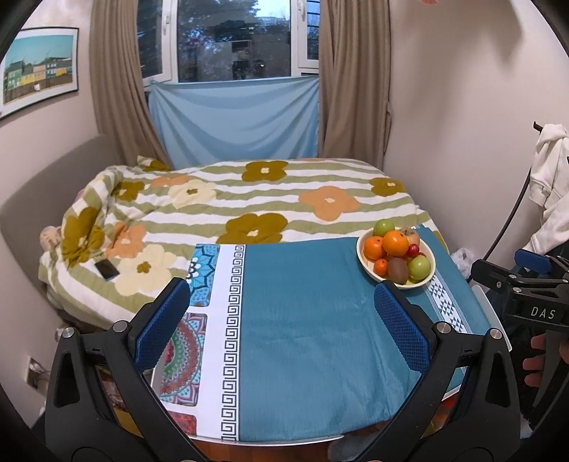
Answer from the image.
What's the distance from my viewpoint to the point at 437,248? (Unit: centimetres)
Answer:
48.3 centimetres.
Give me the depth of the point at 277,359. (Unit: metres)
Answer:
0.297 metres.
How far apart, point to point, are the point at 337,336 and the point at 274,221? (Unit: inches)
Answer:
24.3 inches.
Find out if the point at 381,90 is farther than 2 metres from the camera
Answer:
No.
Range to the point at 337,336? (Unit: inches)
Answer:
12.9 inches.
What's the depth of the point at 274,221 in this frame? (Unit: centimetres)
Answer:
90.0 centimetres.
